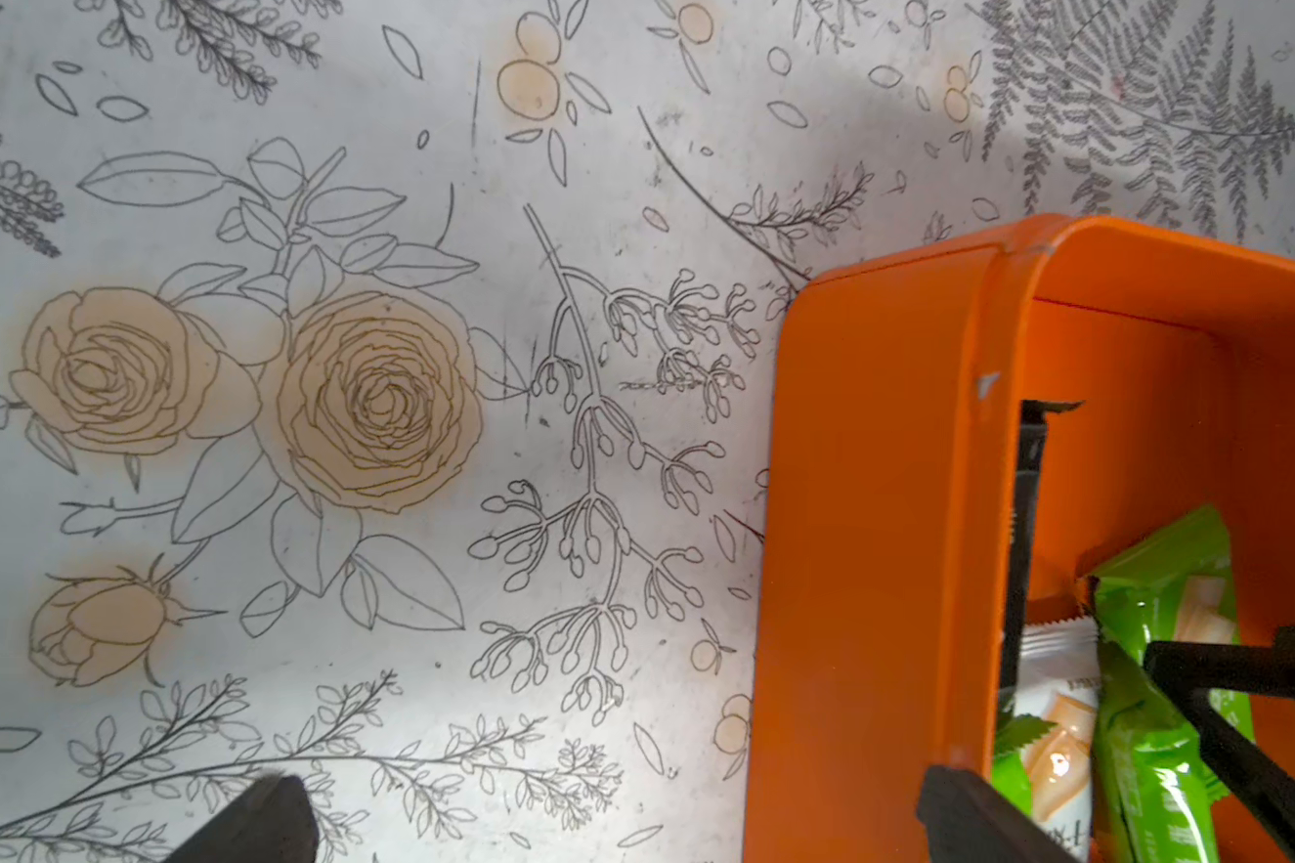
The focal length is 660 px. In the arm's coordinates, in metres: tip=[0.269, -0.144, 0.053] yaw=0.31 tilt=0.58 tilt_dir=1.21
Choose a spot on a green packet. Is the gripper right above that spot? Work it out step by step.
Green packet: pixel (1154, 836)
Where the gripper would land: (516, 676)
Error right in the picture ≈ 0.171 m
Error up in the picture ≈ -0.057 m
Picture right, in the arm's axes = (cos(yaw), sin(yaw)) = (cos(0.31), sin(0.31)) = (0.952, 0.305)
Picture up, in the arm's axes = (-sin(yaw), cos(yaw)) = (-0.305, 0.952)
Move = error right × picture right + error up × picture up = 0.171 × (0.952, 0.305) + (-0.057) × (-0.305, 0.952) = (0.180, -0.002) m
New position = tip + move = (0.269, -0.144) + (0.180, -0.002) = (0.449, -0.146) m
Distance to move = √(0.180² + (-0.002)²) = 0.180 m
Lined up (within 0.02 m)? 0.180 ≥ 0.02, so no
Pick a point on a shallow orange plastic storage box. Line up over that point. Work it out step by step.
Shallow orange plastic storage box: pixel (1285, 392)
Where the gripper would land: (516, 676)
Error right in the picture ≈ 0.249 m
Error up in the picture ≈ 0.057 m
Picture right, in the arm's axes = (cos(yaw), sin(yaw)) = (cos(0.31), sin(0.31)) = (0.952, 0.305)
Picture up, in the arm's axes = (-sin(yaw), cos(yaw)) = (-0.305, 0.952)
Move = error right × picture right + error up × picture up = 0.249 × (0.952, 0.305) + 0.057 × (-0.305, 0.952) = (0.220, 0.130) m
New position = tip + move = (0.269, -0.144) + (0.220, 0.130) = (0.489, -0.014) m
Distance to move = √(0.220² + 0.130²) = 0.256 m
Lined up to begin with (within 0.02 m)? 0.256 ≥ 0.02, so no
